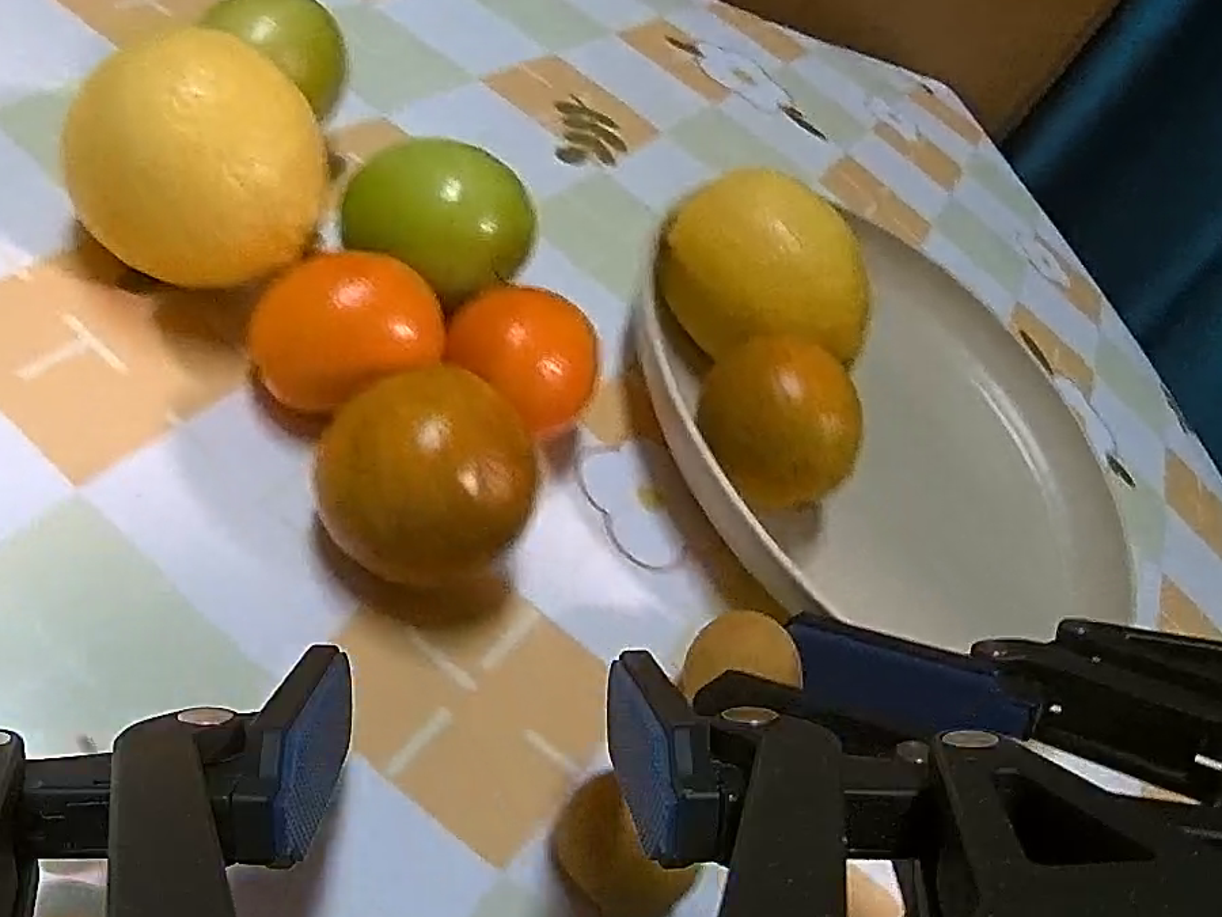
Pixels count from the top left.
1. Picture the camera frozen in place: which way must the dark orange seen at [424, 472] move to reach the horizontal centre of the image?
right
2. Assess: is the dark orange seen at [424, 472] narrow enough for a finger spread of 26 millimetres? (yes/no)
no
